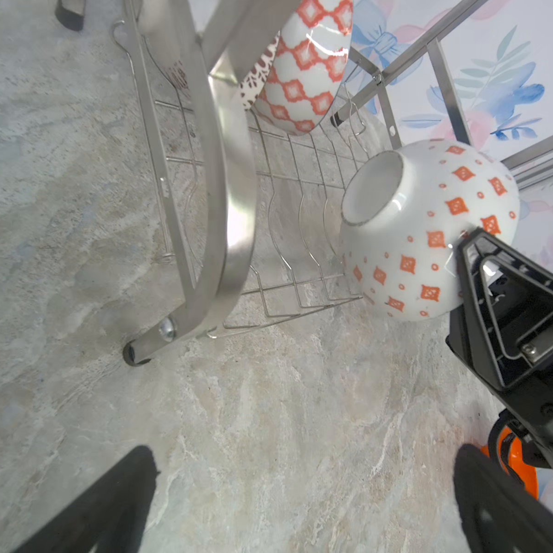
Tell me the along-axis distance from the gripper's tips to the white bowl at [427, 191]. Give it in centimeters.
11
To line the tool tip up with the dish rack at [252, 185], do you move up or down in the image?
up
Check: the white bowl at [427, 191] lies to the left of the end effector?
no
What's the forward offset of the dish rack from the fingertips along the tool axis? Give it in centimeters.
4
In the gripper frame, how far must I translate up or down so I'm aligned with the white bowl at [427, 191]? Give it in centimeters.
up 6
Relative to where the hand is now, is the dish rack left or right?
left
